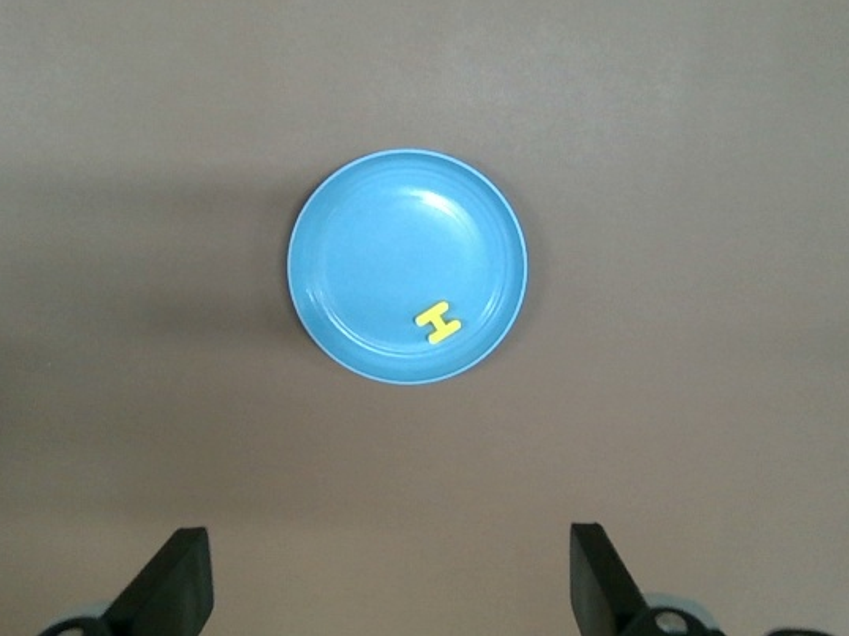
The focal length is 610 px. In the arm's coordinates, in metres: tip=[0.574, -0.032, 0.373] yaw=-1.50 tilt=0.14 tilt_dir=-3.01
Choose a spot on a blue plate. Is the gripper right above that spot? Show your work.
Blue plate: pixel (406, 246)
Going straight down, the gripper lands at: (411, 271)
Error right in the image ≈ -0.004 m
Error up in the image ≈ 0.020 m
Image right, in the arm's axes = (cos(yaw), sin(yaw)) = (cos(-1.50), sin(-1.50)) = (0.071, -0.997)
Image up, in the arm's axes = (-sin(yaw), cos(yaw)) = (0.997, 0.071)
Move = error right * image right + error up * image up = -0.004 * (0.071, -0.997) + 0.020 * (0.997, 0.071) = (0.020, 0.005) m
New position = tip + move = (0.574, -0.032) + (0.020, 0.005) = (0.594, -0.027) m
Length of the move = sqrt(0.020^2 + 0.005^2) = 0.021 m
Lined up (within 0.02 m)? 0.021 >= 0.02, so no
